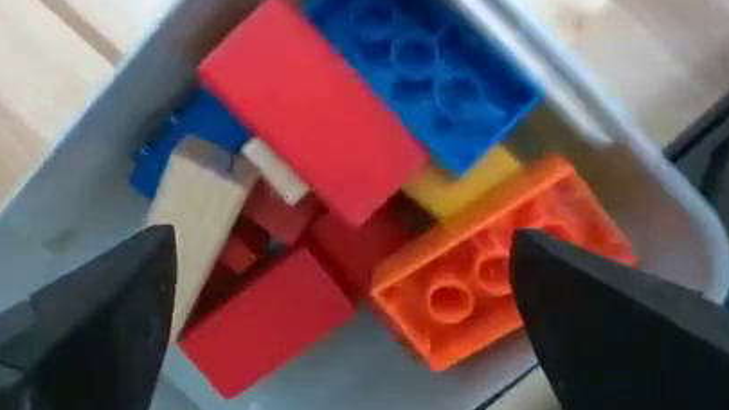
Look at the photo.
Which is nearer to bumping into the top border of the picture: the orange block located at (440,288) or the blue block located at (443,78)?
the blue block
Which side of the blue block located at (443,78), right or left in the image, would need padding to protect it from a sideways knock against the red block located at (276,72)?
left
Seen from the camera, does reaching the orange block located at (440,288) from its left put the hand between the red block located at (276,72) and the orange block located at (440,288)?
yes
